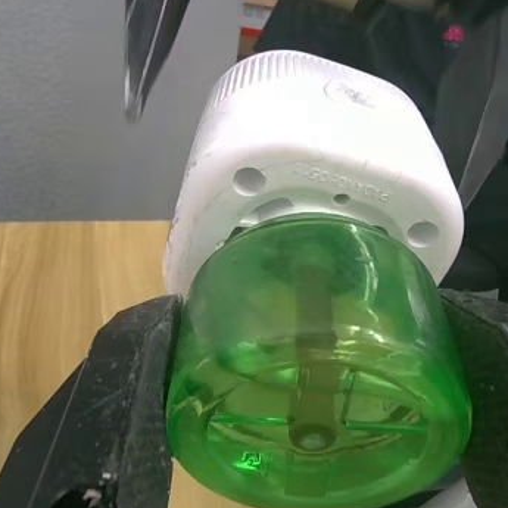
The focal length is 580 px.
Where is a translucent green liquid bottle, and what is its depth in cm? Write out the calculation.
Position in the image: (317, 401)
Endpoints: (174, 365), (458, 365)
Apparent span = 458 - 174 = 284 px
True span: about 3.9 cm
Distance = focal length * true span / apparent span = 580 * 3.9 / 284 = 8.0 cm
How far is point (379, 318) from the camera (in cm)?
7.7
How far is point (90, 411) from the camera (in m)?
0.065
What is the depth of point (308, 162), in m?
0.092
